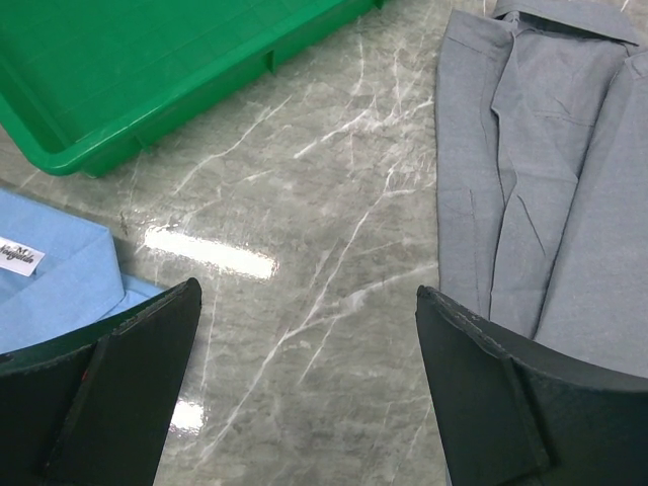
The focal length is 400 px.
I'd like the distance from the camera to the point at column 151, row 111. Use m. Roughly 0.262 m.
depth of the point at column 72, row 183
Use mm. 306 mm or so.
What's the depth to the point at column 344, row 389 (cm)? Approximately 31.3 cm.
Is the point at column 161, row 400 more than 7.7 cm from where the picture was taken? Yep
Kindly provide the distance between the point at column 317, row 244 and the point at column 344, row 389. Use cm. Roughly 11.8 cm.
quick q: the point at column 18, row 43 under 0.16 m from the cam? Nope
